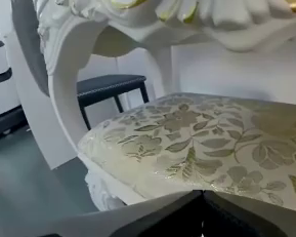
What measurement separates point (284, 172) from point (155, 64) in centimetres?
55.7

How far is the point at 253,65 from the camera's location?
359 mm

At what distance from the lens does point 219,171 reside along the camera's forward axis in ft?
0.381

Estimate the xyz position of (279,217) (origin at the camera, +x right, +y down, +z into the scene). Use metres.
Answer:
(0.063, 0.054, 0.054)

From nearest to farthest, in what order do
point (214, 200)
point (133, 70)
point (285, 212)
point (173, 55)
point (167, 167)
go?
point (285, 212) → point (214, 200) → point (167, 167) → point (173, 55) → point (133, 70)

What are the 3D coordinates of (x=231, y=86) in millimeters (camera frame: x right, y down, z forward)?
(265, -105, 445)

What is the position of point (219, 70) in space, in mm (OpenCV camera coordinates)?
(227, -161, 458)

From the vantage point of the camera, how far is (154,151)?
158 millimetres

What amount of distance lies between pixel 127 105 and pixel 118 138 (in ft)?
2.921

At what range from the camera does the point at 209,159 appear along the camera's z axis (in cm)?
12.6

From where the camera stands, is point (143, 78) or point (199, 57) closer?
point (199, 57)

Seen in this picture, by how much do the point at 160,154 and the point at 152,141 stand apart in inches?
0.72

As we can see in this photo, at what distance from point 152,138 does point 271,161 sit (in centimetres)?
12.0

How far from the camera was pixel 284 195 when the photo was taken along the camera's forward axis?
0.080 meters

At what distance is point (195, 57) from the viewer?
514mm

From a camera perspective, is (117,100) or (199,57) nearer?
(199,57)

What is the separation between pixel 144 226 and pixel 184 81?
0.590m

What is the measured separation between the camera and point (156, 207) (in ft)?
0.287

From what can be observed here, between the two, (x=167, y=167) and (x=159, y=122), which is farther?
(x=159, y=122)

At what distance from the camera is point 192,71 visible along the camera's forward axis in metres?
0.547

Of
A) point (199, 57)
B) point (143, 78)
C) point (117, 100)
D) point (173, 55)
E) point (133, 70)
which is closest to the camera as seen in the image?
point (199, 57)

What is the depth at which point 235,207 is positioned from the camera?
7.3cm

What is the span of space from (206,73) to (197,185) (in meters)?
0.471
